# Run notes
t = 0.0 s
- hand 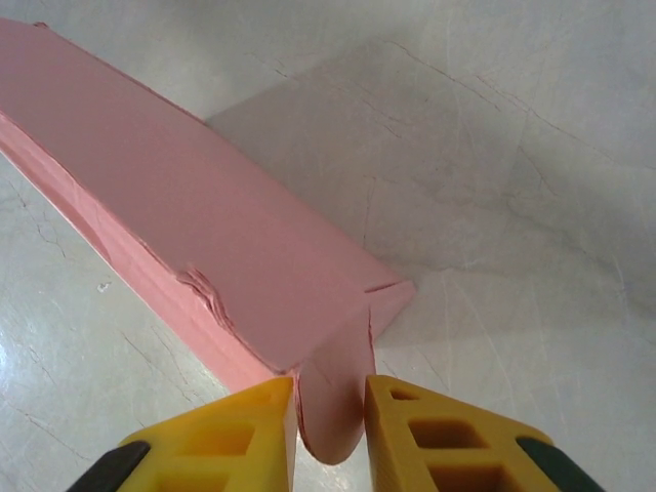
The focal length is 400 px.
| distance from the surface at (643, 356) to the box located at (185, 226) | 7.3 inches. |
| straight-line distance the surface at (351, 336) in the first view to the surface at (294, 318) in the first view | 0.6 inches. |
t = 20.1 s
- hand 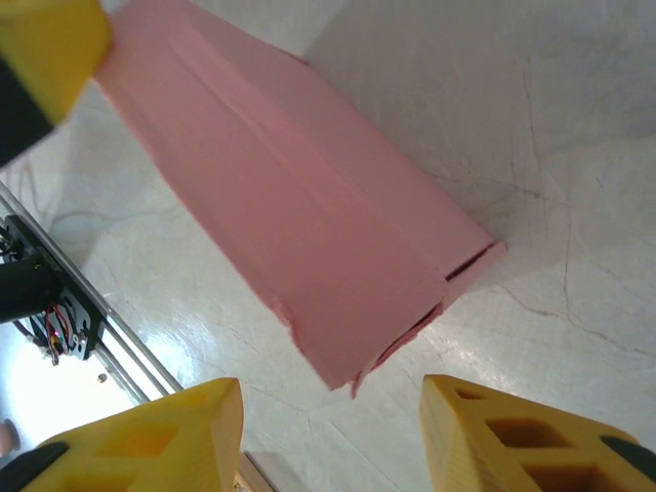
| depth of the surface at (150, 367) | 14.8 inches. |
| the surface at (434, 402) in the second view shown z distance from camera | 3.2 inches. |
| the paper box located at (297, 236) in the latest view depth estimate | 4.4 inches. |
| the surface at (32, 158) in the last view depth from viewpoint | 17.1 inches. |
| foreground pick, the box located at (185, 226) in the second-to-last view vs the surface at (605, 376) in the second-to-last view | The box located at (185, 226) in the second-to-last view. |
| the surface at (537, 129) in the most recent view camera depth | 6.8 inches. |
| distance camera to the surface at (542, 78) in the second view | 6.6 inches. |
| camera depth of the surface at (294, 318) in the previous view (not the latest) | 3.6 inches. |
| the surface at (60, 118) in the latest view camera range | 4.9 inches. |
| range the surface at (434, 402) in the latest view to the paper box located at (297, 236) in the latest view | 2.2 inches. |
